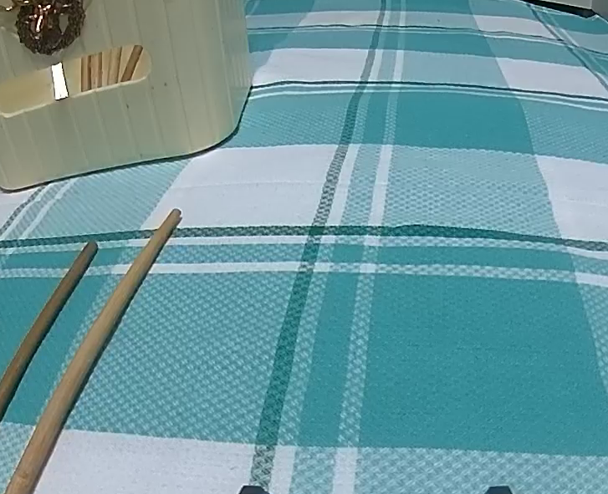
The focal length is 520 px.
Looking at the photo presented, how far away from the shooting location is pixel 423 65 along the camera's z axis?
36.4cm

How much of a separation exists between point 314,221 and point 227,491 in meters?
0.119

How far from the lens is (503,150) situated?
0.252m

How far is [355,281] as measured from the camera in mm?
181

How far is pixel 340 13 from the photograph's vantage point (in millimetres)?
523

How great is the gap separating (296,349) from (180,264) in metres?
0.067

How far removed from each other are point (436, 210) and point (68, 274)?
156 millimetres

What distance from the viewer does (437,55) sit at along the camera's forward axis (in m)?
0.387

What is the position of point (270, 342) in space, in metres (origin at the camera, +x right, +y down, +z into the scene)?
(-0.011, 0.030, 0.162)

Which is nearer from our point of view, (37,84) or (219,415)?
(219,415)

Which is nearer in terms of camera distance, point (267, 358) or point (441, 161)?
point (267, 358)

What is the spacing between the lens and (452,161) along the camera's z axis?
24.4 centimetres

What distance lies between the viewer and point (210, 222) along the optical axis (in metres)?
0.221

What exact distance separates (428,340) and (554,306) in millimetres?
48

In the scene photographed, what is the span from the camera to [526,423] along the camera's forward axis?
127mm

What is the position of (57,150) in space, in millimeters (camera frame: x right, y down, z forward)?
(-141, -61, 268)

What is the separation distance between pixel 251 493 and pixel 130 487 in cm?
4.0

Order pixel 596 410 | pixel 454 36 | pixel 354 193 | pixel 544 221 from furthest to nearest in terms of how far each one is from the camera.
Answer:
pixel 454 36, pixel 354 193, pixel 544 221, pixel 596 410

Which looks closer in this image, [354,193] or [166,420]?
[166,420]

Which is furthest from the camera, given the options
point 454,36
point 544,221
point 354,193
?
point 454,36

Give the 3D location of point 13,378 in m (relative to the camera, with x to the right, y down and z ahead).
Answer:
(-0.106, 0.041, 0.160)

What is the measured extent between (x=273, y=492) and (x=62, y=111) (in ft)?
0.754

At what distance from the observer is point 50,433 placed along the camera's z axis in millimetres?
141
